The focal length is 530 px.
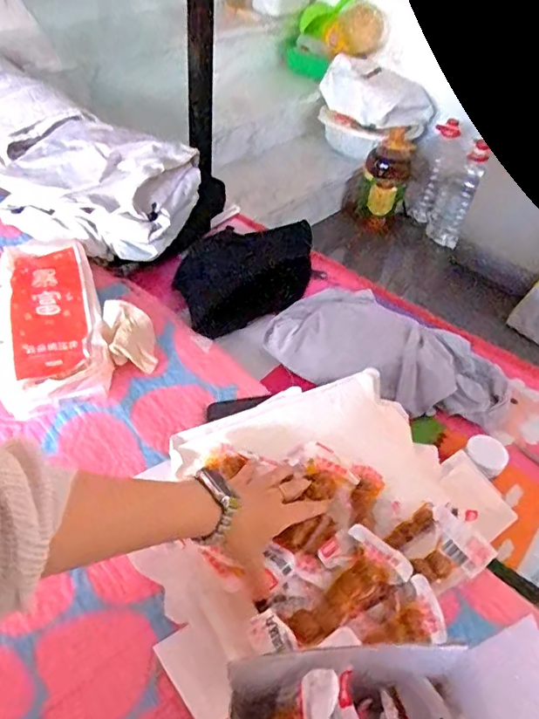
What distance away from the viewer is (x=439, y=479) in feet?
2.098

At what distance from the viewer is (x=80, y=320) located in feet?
2.352

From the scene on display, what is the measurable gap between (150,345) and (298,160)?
3.914ft

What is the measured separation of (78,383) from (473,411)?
1.750ft

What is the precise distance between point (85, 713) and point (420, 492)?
16.35 inches

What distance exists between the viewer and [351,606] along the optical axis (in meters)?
0.511

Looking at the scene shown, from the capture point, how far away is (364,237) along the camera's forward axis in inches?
72.58

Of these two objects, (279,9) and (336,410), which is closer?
(336,410)

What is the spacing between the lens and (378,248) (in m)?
1.856

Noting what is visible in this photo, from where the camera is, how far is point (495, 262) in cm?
179.1

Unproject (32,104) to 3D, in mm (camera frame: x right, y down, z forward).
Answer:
(-512, -551, 1151)

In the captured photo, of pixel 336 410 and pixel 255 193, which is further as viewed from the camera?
pixel 255 193

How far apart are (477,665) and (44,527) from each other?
0.302m

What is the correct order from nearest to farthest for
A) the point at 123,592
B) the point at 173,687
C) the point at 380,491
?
the point at 173,687 → the point at 123,592 → the point at 380,491

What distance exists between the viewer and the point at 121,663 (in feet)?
1.698

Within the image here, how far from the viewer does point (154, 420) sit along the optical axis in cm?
68.2

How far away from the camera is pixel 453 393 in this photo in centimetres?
76.1

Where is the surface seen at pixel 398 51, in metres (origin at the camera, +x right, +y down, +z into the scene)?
(0.472, -1.131, 1.954)

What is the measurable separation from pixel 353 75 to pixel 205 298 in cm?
124.8

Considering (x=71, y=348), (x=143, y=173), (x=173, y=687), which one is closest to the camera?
(x=173, y=687)

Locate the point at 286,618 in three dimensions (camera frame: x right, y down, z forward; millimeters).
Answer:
(16, 244, 503)

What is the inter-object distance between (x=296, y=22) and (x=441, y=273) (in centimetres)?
96.7

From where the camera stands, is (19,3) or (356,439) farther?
(19,3)
